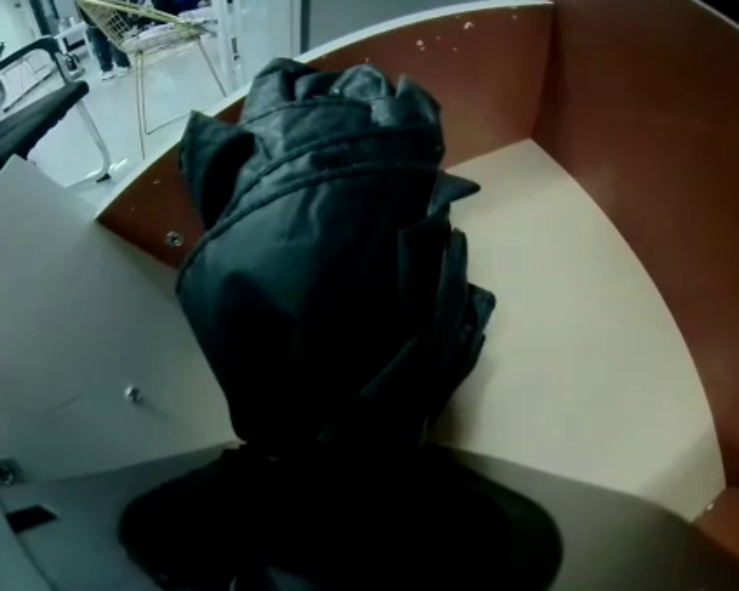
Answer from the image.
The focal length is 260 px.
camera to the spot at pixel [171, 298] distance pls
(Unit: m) The depth is 0.134 metres.
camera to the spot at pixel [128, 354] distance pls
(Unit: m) The depth is 0.090 metres.
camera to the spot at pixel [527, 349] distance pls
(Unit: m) The depth is 0.120 metres.
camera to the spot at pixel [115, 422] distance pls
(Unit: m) The depth is 0.070 metres.
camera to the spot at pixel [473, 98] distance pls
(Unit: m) The depth is 0.125 metres.
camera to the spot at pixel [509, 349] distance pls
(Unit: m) The depth is 0.122 metres.
